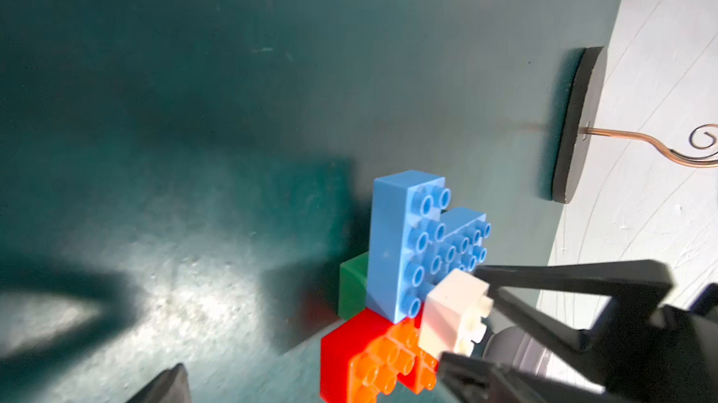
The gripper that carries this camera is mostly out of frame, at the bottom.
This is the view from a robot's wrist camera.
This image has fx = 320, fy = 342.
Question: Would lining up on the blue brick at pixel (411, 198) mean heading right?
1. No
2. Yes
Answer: 2

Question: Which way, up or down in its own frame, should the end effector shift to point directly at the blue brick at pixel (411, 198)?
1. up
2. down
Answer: 1

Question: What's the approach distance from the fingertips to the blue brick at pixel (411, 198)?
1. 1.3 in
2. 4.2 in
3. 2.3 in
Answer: 3

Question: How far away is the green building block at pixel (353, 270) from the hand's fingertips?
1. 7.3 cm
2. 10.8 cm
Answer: 1

